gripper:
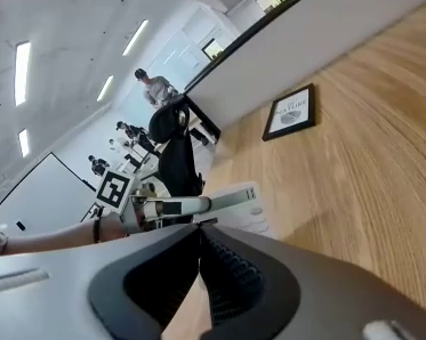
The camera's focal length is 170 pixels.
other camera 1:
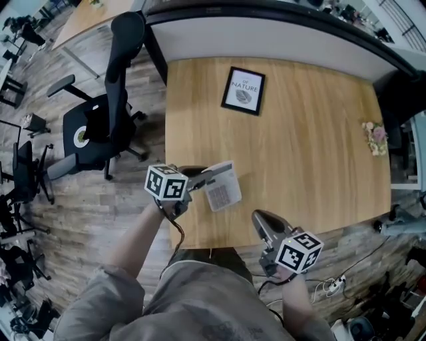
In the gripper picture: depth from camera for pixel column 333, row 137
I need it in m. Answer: 0.3
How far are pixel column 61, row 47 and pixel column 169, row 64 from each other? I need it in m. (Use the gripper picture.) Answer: 3.2
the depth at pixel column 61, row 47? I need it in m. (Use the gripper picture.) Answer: 2.4
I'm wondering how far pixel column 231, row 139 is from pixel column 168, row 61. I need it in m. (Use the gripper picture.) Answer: 5.5
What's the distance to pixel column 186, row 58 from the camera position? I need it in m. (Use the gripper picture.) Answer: 4.6
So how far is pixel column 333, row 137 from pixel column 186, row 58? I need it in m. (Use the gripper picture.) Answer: 5.6
